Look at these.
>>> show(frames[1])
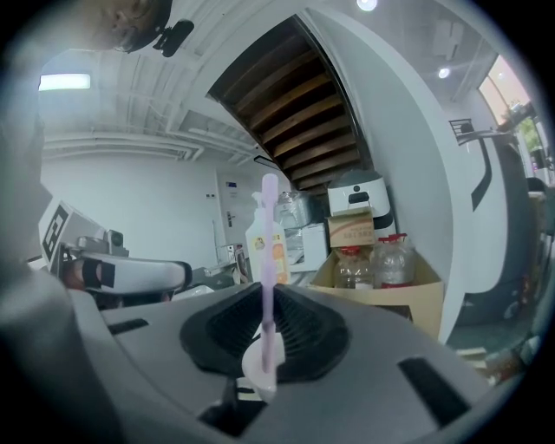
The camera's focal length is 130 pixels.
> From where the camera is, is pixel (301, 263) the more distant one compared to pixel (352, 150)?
no
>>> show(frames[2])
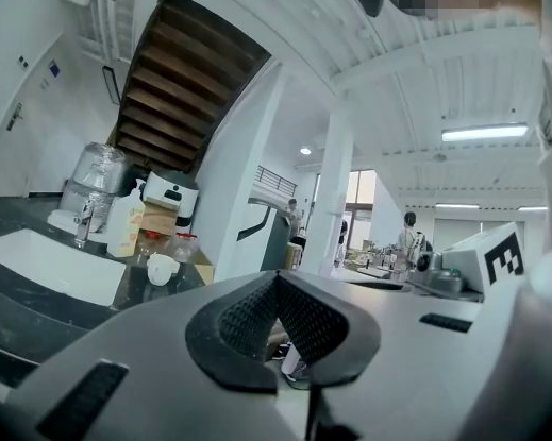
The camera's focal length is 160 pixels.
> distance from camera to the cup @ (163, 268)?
0.43 m
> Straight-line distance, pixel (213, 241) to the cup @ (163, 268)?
0.75 m
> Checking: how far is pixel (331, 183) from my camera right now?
1.52 m
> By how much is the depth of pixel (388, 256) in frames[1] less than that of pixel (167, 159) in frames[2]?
1.51 m
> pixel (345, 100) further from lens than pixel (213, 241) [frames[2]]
yes
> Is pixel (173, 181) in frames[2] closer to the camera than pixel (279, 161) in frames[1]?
yes
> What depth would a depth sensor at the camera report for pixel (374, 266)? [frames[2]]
3.50 m
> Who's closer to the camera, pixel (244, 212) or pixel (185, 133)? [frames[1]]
pixel (185, 133)
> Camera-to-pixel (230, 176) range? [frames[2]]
1.23 m
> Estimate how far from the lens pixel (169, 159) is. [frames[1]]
1.85 m
